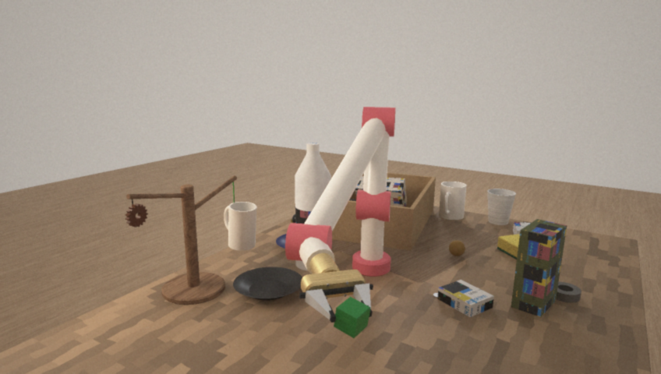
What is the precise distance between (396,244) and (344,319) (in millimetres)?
616

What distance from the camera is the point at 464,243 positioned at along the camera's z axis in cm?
133.9

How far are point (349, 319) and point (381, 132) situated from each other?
53.9 cm

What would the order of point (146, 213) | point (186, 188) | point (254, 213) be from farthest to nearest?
point (254, 213) → point (186, 188) → point (146, 213)

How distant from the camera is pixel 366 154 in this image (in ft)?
3.449

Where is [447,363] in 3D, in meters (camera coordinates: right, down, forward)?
(0.201, 0.304, 0.801)

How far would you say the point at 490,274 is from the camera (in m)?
1.143

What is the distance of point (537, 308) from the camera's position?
0.952 metres

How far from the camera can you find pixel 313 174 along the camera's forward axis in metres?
1.094

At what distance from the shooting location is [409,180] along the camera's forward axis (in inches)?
64.46

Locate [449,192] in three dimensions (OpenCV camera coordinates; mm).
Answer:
(386, 19, 1513)

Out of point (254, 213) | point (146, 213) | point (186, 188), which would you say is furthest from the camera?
point (254, 213)

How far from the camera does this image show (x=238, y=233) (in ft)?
3.610

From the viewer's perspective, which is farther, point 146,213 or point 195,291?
point 195,291

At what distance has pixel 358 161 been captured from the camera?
1.027 m

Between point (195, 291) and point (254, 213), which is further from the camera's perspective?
point (254, 213)

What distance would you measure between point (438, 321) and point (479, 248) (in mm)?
437

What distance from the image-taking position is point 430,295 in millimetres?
1035

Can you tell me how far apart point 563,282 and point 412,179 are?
665mm

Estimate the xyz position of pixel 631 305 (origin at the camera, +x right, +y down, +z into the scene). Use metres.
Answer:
(0.651, 0.255, 1.005)

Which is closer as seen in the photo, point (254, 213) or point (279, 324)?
point (279, 324)

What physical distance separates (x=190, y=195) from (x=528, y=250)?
70.5cm

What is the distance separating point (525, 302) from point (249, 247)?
62.7cm
